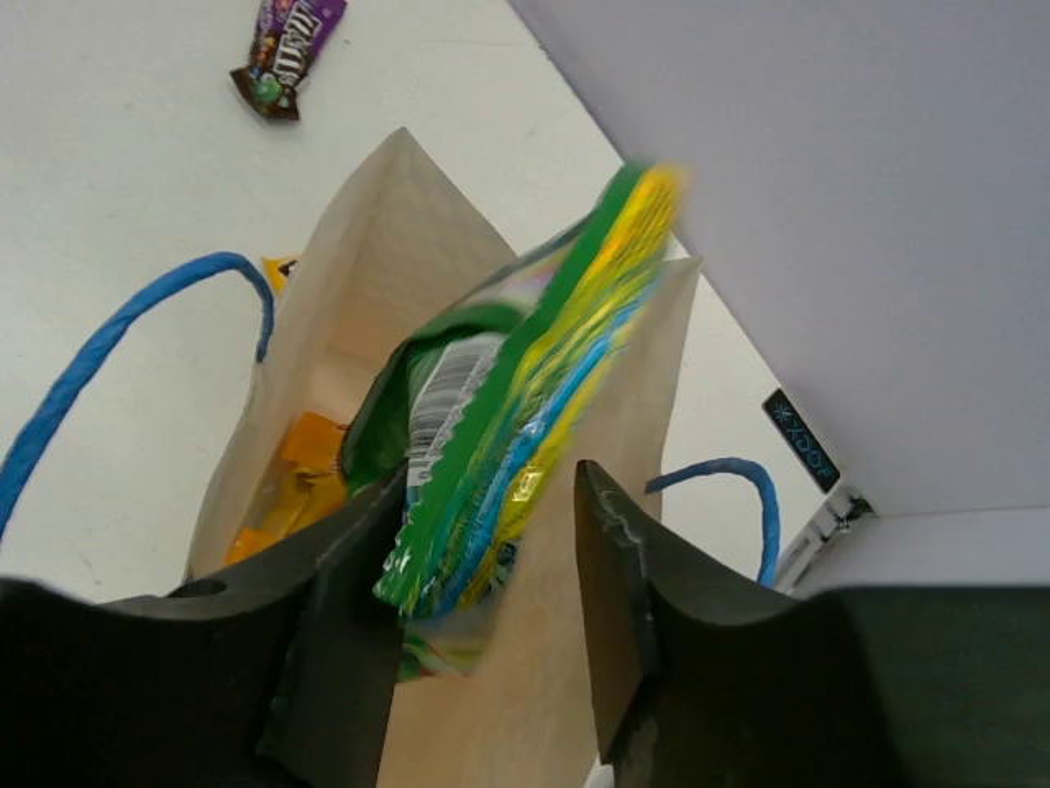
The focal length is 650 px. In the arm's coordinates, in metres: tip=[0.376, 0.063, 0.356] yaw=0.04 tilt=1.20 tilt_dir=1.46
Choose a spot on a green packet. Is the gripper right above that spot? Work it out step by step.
Green packet: pixel (525, 411)
Spot straight below the gripper: (498, 475)
Error right in the image ≈ -0.009 m (as if seen from straight overhead; perspective puts the point's pixel right of the landing spot)
Error up in the image ≈ 0.005 m
Image right, in the arm's axes = (cos(yaw), sin(yaw)) = (cos(0.04), sin(0.04)) = (0.999, 0.040)
Image up, in the arm's axes = (-sin(yaw), cos(yaw)) = (-0.040, 0.999)
Move = error right × image right + error up × image up = -0.009 × (0.999, 0.040) + 0.005 × (-0.040, 0.999) = (-0.009, 0.005) m
New position = tip + move = (0.376, 0.063) + (-0.009, 0.005) = (0.367, 0.068) m
Distance to move = √((-0.009)² + 0.005²) = 0.010 m
Lined up (within 0.02 m)? 0.010 < 0.02, so yes
